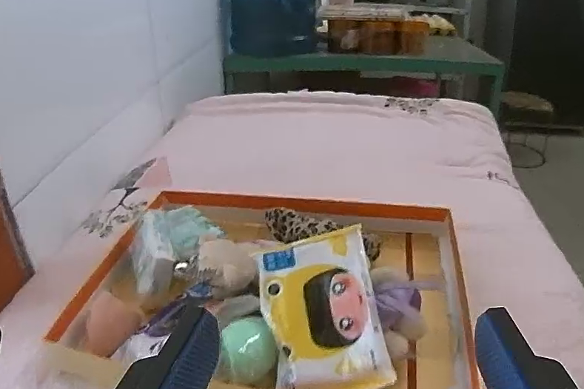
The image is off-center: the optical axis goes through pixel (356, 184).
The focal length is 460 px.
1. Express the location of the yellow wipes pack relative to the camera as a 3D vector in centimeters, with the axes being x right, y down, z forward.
(-2.3, 5.8, 29.1)
